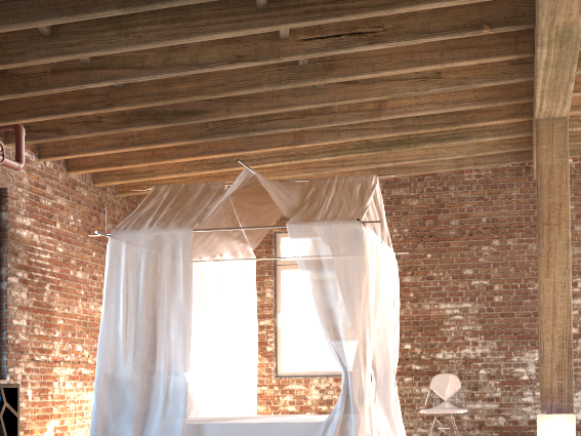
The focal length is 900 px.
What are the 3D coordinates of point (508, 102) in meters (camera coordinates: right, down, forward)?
(2.01, -1.06, 8.43)

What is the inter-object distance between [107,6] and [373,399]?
453 cm

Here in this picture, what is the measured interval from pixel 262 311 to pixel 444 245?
236 centimetres

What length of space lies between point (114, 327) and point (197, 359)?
1.94 meters

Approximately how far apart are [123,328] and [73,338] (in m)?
2.44

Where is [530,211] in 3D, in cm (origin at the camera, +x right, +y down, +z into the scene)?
(281, -8, 1055)

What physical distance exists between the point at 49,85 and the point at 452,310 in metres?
5.27

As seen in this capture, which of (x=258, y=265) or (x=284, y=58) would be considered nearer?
(x=284, y=58)

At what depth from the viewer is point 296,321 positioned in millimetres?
11138

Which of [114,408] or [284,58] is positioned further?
[114,408]

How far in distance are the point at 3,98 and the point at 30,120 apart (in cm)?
57

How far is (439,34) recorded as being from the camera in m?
6.87

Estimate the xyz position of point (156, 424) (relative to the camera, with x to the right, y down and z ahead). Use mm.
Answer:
(-1115, 1709, 7493)

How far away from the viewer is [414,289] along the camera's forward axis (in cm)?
1074

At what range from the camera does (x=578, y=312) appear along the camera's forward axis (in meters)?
10.2

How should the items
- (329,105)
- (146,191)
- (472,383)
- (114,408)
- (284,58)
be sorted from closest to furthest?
(284,58) < (114,408) < (329,105) < (472,383) < (146,191)

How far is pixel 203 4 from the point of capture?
674cm

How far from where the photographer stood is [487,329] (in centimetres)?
1043

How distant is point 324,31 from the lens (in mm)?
7103

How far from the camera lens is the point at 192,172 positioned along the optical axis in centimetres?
1039

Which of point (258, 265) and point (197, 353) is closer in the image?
point (197, 353)

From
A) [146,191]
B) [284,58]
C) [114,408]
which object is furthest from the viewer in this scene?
[146,191]

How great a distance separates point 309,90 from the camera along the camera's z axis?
8307mm
